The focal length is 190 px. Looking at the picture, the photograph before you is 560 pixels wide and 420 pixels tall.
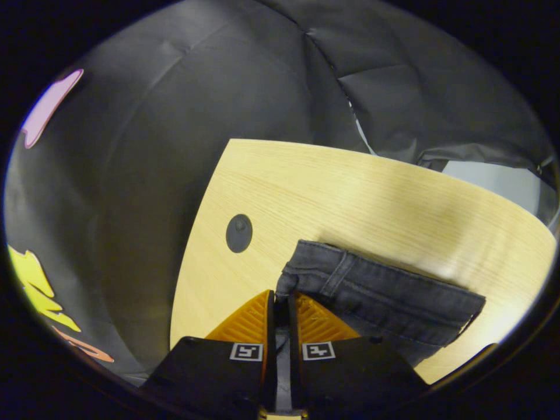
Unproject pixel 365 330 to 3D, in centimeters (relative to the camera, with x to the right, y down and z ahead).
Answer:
(6.4, 10.1, 10.0)

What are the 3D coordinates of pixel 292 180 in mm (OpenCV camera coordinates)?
(15, -39, 216)

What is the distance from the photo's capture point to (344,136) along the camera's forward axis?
59.7 cm

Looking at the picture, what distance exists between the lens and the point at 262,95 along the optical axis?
12.82 inches

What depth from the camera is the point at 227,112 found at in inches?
12.57

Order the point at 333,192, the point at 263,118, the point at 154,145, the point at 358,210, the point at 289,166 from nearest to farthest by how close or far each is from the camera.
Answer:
the point at 358,210
the point at 333,192
the point at 289,166
the point at 154,145
the point at 263,118

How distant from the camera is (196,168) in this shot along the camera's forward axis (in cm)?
34.2

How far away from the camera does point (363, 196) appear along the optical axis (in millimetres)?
155

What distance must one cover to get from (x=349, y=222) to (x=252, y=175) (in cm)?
16.7

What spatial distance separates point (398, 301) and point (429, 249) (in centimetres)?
5.1

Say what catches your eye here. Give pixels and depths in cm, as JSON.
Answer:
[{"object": "waistband", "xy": [384, 289], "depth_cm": 11.1}]

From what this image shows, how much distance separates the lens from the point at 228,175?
0.318m

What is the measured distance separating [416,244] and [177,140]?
38.9 centimetres

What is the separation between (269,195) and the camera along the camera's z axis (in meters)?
0.235

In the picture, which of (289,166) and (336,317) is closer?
(336,317)

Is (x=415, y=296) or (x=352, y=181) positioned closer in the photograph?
(x=415, y=296)

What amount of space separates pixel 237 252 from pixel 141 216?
0.216 m

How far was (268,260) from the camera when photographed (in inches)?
8.30
